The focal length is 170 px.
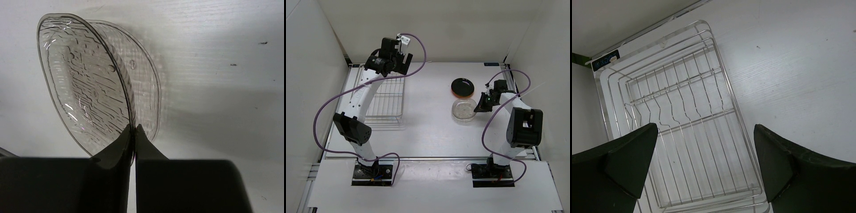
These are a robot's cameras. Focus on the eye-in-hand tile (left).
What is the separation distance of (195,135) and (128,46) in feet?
0.351

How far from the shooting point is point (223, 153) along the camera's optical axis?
166 millimetres

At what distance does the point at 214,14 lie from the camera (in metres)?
0.118

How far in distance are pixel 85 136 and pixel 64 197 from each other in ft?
0.617

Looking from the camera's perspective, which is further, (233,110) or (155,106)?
(155,106)

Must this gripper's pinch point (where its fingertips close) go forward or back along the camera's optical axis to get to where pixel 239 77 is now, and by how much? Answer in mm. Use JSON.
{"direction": "back", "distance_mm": 21}

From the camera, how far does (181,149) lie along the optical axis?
190 mm

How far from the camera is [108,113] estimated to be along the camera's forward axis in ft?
0.596

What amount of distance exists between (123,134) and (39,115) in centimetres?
26.8

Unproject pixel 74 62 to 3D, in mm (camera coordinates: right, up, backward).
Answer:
(-69, 47, -175)

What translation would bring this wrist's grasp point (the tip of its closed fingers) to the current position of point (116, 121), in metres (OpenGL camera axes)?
(-0.020, 0.004, -0.030)

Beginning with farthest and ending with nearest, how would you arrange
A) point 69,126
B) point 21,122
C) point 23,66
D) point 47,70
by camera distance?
point 21,122 > point 23,66 > point 69,126 > point 47,70

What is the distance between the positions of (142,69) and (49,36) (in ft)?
0.330

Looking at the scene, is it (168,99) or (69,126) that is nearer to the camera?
(168,99)

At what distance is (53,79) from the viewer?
19.7 cm

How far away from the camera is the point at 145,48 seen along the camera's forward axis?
0.505 feet

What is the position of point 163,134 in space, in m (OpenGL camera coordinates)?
(0.024, -0.028, -0.192)

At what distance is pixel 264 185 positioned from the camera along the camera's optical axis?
161 mm

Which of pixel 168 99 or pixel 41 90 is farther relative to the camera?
pixel 41 90

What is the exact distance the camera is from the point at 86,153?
0.993ft

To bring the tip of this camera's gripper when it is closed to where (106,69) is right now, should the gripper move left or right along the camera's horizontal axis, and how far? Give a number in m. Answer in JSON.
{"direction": "left", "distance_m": 0.027}

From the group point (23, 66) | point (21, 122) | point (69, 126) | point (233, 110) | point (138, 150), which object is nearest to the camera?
point (138, 150)

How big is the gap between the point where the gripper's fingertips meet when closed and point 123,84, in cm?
4.4

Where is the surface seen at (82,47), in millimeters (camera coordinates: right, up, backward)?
(-57, 58, -164)

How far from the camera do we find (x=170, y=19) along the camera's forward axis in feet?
0.435

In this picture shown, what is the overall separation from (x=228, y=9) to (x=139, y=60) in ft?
0.262

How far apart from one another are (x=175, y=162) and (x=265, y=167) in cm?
16.2
